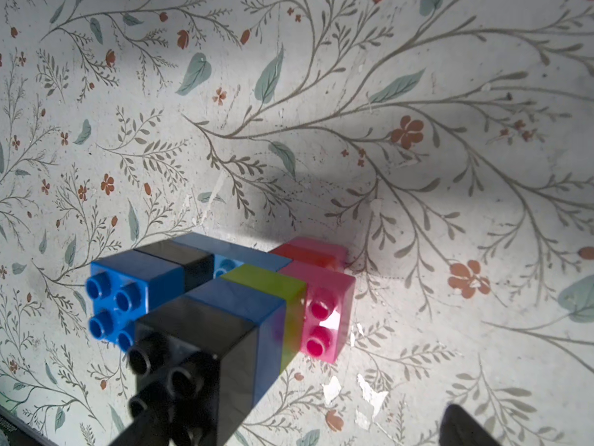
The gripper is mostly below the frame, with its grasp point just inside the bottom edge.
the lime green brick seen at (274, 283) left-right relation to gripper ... Left
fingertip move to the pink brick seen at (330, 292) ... Right: 8 mm, up: 7 mm, forward: 49 mm
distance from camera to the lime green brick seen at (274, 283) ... 131 mm
